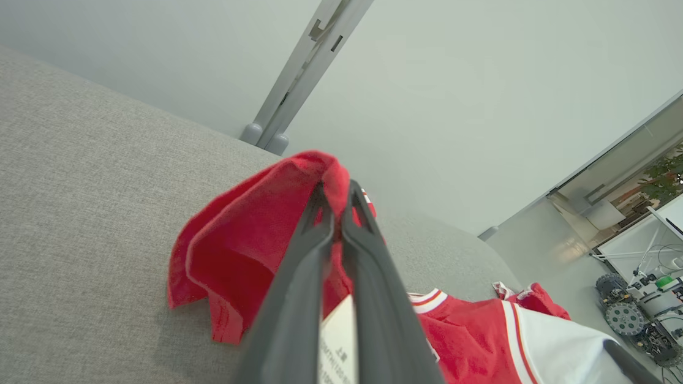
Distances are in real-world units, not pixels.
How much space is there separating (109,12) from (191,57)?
0.143m

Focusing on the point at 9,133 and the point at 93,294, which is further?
the point at 9,133

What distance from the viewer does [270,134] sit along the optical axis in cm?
70.5

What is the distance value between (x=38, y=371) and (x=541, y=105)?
1024 millimetres

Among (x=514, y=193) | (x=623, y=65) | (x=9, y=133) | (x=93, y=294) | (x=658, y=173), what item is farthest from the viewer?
(x=658, y=173)

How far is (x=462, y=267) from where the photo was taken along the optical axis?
509 millimetres

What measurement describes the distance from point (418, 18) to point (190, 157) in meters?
0.517

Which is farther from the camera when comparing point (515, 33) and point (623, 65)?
point (623, 65)

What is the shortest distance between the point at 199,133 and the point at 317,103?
1.210ft

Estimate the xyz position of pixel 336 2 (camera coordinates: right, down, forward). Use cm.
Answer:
(-0.9, -35.0, 52.4)

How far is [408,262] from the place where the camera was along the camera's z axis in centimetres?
41.5

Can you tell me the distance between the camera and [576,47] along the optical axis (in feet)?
2.300

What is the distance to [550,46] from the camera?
2.247 ft

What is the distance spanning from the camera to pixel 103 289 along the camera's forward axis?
184 millimetres

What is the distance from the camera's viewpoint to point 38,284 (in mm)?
165

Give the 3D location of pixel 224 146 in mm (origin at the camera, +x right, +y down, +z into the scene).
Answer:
(-144, -56, 356)

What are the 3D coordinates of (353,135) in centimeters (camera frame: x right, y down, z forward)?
(3.0, -14.6, 75.4)

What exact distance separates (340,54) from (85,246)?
0.547m

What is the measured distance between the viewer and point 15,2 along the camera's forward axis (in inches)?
16.09

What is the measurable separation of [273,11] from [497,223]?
1.112 meters

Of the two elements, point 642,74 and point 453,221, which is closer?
point 642,74

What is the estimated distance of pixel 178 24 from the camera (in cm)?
49.2

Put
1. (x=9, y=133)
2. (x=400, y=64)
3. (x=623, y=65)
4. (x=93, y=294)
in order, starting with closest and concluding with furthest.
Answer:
(x=93, y=294) → (x=9, y=133) → (x=400, y=64) → (x=623, y=65)
